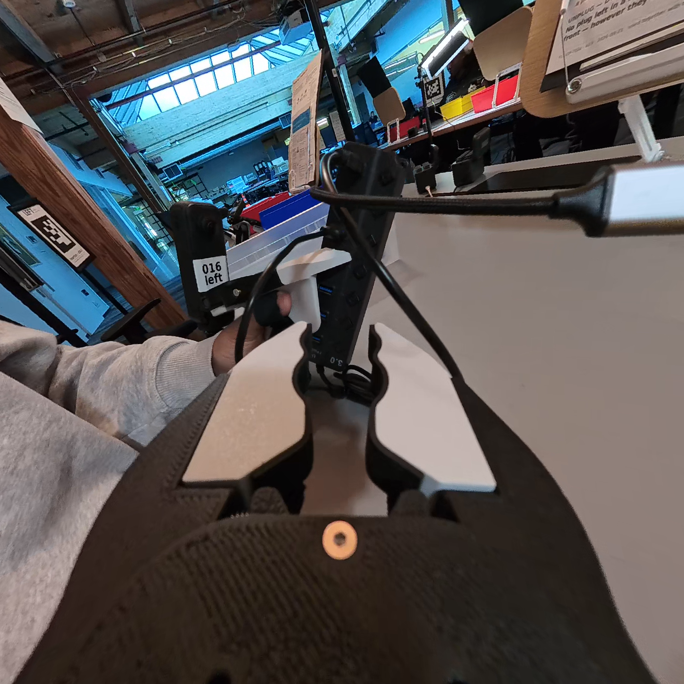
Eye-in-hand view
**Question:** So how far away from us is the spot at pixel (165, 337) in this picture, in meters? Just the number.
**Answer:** 0.322

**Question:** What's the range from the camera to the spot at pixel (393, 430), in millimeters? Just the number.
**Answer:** 76

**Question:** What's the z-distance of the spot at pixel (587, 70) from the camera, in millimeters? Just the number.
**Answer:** 280

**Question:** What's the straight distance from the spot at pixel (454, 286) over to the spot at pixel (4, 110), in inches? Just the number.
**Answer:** 78.1

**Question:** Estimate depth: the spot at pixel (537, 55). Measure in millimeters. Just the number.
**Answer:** 318

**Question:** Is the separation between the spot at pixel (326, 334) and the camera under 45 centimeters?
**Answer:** Yes.

